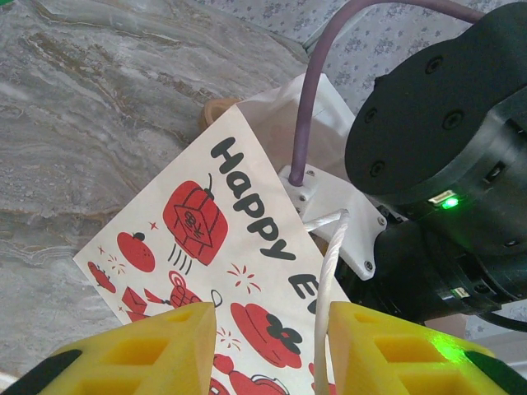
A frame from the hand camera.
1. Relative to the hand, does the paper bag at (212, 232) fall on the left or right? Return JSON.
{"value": "left"}
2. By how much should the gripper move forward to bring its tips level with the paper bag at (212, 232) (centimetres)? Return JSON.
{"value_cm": 9.6}
